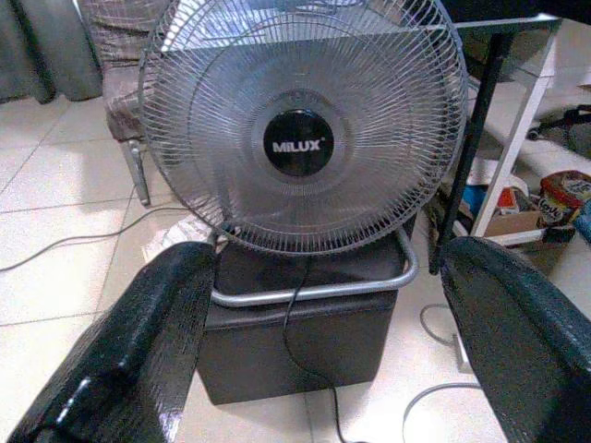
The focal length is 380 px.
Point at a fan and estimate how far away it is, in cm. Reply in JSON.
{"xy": [305, 120], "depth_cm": 47.3}
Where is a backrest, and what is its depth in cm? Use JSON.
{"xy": [526, 337], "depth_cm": 6.7}
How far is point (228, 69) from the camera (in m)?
0.47
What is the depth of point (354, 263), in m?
0.66
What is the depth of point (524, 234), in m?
0.97
